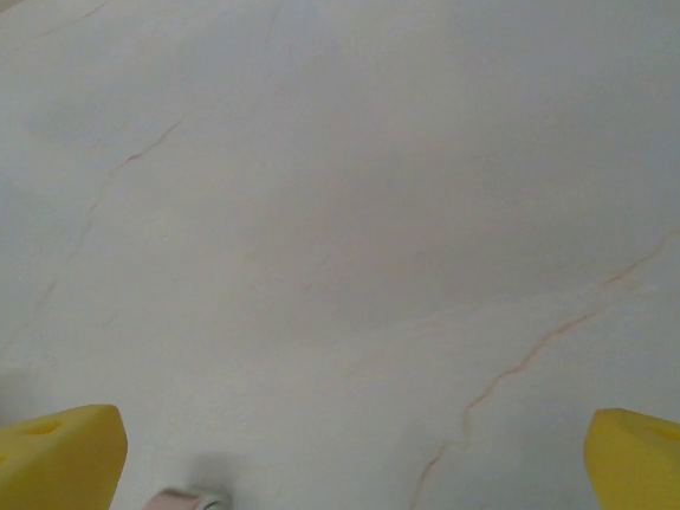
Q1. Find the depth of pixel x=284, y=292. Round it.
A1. About 0.23m.

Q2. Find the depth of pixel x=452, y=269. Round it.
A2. About 0.20m.

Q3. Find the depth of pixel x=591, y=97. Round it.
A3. About 0.20m.

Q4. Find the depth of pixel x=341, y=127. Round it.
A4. About 0.25m.

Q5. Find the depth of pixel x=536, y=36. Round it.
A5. About 0.22m.

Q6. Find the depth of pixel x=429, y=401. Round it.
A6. About 0.19m.

